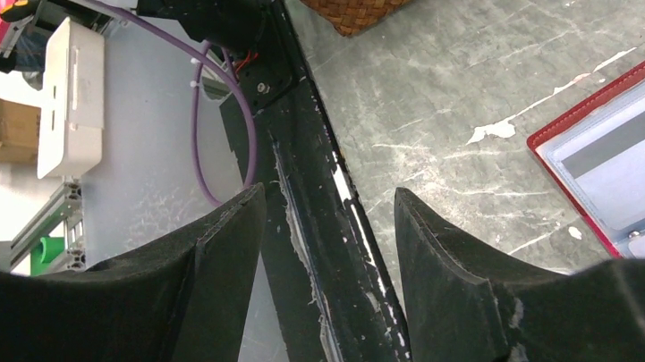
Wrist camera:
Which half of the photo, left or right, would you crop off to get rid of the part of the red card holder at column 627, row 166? Right
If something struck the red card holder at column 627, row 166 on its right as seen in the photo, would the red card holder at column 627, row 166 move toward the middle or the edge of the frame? The middle
